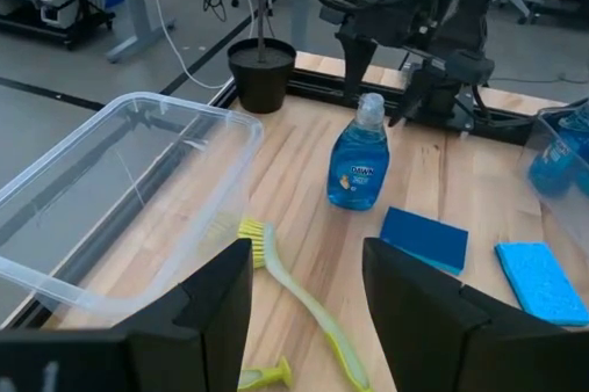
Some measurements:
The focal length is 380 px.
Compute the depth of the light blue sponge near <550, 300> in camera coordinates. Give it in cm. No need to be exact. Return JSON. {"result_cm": 42}
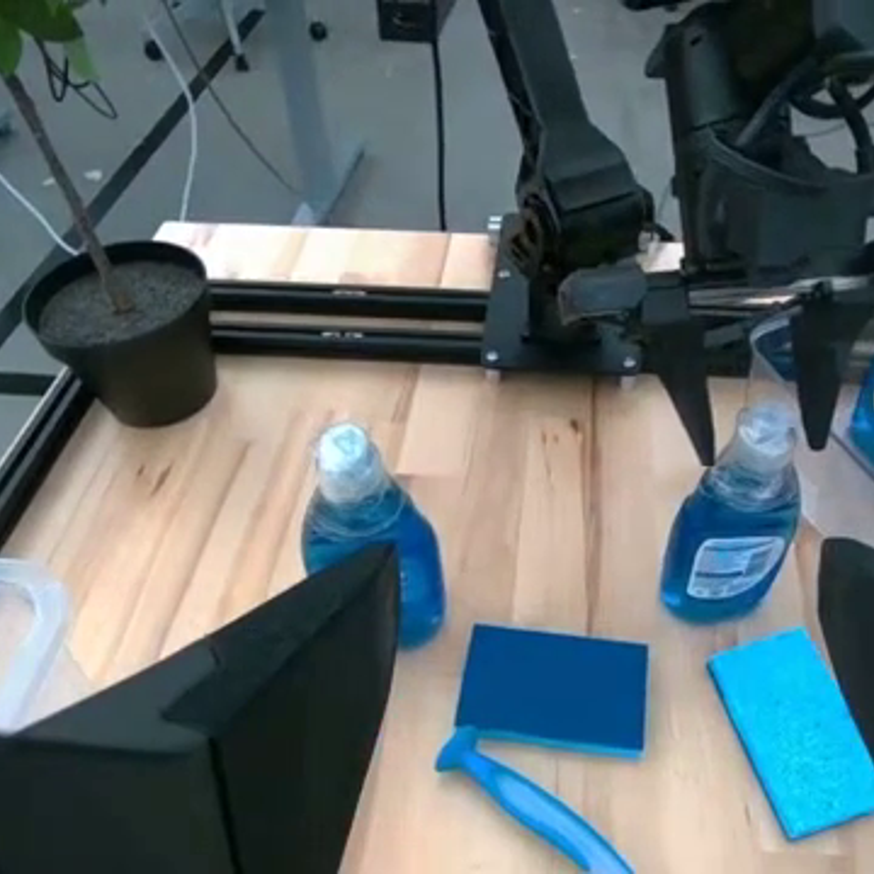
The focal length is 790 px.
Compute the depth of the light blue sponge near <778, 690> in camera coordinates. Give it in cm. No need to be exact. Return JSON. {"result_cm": 44}
